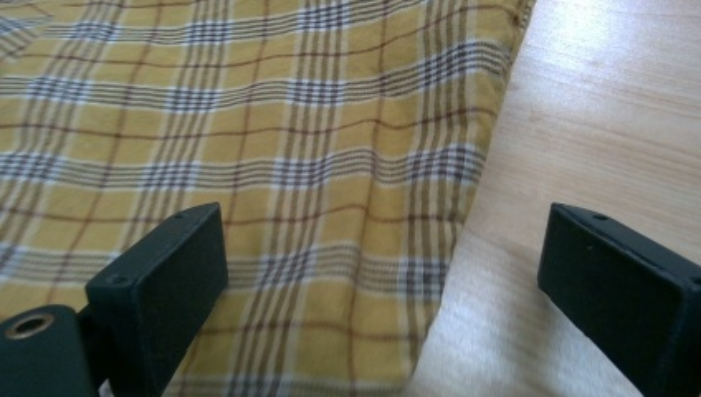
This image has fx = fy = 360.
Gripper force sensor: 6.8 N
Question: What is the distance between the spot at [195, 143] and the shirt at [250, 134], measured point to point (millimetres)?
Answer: 20 mm

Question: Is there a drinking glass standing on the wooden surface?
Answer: No, there is no drinking glass on it.

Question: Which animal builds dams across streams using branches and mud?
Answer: The beaver

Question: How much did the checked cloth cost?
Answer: Can't tell from the photo

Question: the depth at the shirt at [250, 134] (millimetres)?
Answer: 129 mm

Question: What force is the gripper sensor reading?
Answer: The gripper force sensor reads 6.8 N.

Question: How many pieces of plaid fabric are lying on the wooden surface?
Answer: One piece

